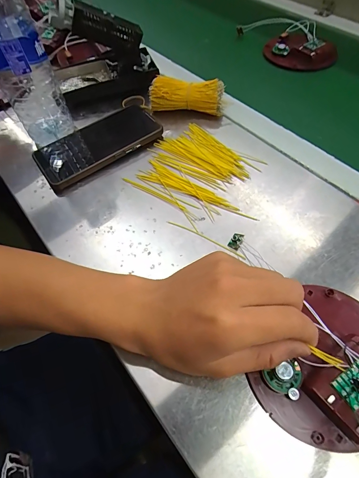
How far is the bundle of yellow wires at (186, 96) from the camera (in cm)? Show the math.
Endpoints: (148, 92), (222, 97)
Actual span ≈ 10.1 cm
Span in the image = √((222 - 148)² + (97 - 92)²) = 74 px
Focal length ≈ 280 px
Distance from the camera = focal length · actual span / span in the image = 280 · 10.1 / 74 = 38.2 cm
